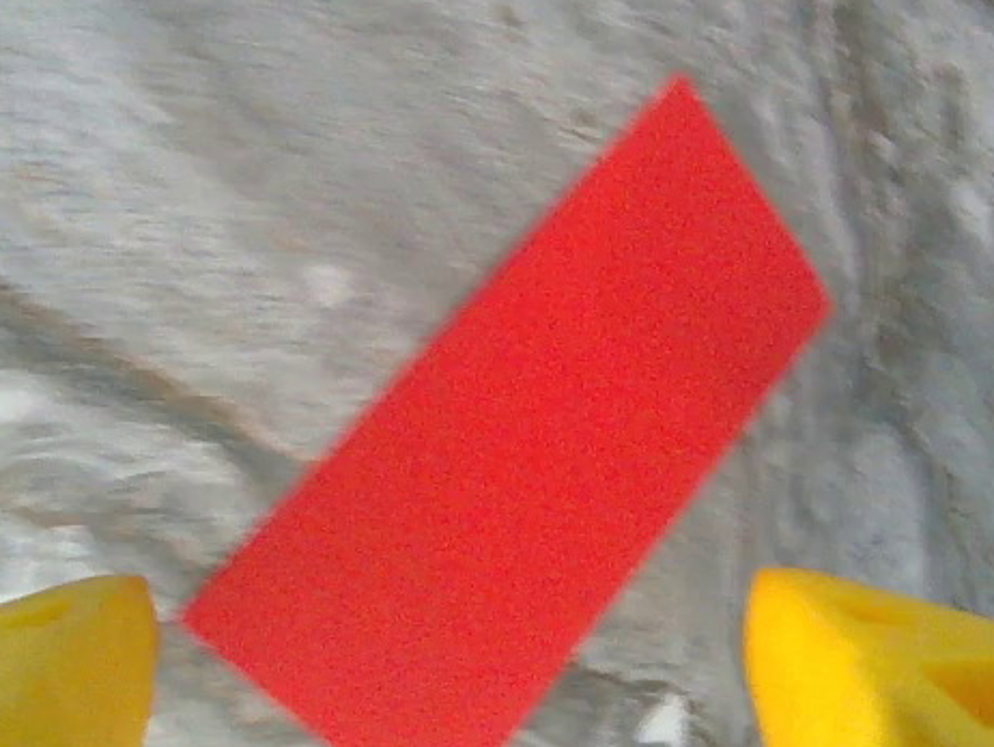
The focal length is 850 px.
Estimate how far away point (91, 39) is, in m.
0.168
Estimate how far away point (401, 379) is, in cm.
20.7
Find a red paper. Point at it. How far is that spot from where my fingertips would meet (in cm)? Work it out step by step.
Where the fingertips would meet: at (446, 620), depth ≈ 9.3 cm
Red paper: at (427, 582), depth ≈ 21.6 cm
Ahead = object depth - fingertip depth = 21.6 - 9.3 = 12.3 cm
Right of the fingertips ≈ -0.3 cm
Down from the fingertips ≈ 3.7 cm
Distance = √(ahead² + right² + down²) = √(12.3² + (-0.3)² + 3.7²) = 12.8 cm
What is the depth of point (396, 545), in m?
0.211
